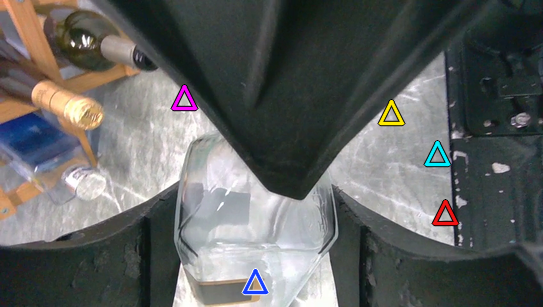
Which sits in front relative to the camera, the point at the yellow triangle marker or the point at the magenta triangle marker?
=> point at the yellow triangle marker
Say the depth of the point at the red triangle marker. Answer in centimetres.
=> 23.8
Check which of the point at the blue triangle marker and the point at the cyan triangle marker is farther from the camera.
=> point at the cyan triangle marker
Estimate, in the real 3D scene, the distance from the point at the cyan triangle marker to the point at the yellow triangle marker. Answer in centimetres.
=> 5.6
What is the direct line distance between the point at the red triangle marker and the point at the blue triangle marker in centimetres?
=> 20.6
